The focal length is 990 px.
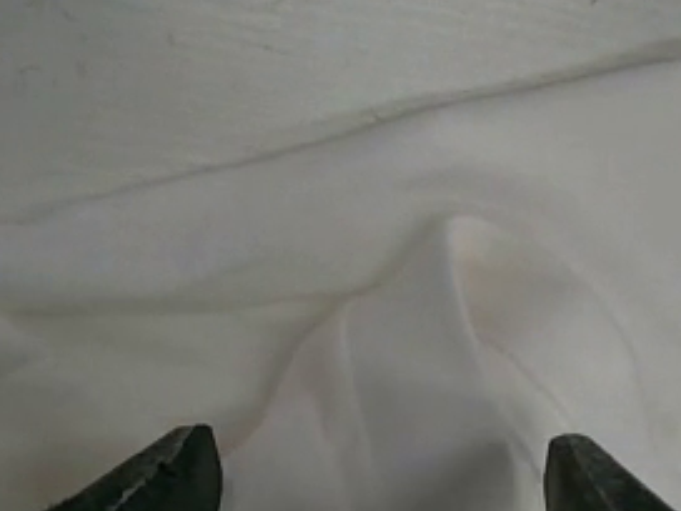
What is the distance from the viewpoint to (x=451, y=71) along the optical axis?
186 millimetres

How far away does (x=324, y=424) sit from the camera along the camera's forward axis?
0.640 ft

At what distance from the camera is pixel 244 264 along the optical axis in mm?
184

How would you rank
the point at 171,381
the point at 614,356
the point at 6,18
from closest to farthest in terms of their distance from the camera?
the point at 6,18
the point at 171,381
the point at 614,356

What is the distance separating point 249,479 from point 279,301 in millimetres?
36

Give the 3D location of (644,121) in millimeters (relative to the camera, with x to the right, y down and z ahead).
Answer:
(61, -27, 197)

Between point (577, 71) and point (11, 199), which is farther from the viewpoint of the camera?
point (577, 71)

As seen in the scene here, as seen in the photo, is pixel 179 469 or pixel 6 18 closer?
pixel 179 469

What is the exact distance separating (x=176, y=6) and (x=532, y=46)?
6.6cm

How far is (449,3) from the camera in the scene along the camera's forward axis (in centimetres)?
18.3

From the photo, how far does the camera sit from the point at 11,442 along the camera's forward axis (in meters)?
0.181

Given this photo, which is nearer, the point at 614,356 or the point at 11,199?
the point at 11,199

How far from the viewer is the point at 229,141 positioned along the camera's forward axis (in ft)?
0.586

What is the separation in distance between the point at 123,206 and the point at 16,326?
0.028 metres

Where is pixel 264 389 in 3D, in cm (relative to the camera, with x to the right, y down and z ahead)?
(-1.5, 2.6, 19.1)

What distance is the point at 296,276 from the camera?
187mm

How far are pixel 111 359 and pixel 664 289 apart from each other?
0.116 m

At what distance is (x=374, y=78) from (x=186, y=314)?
0.055 meters

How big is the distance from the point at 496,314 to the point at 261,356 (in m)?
0.048

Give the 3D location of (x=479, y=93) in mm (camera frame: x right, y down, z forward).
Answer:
(27, -30, 189)

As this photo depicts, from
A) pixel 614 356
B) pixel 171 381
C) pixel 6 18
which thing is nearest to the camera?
pixel 6 18

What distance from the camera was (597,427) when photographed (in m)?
0.211

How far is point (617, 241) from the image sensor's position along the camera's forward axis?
0.203m
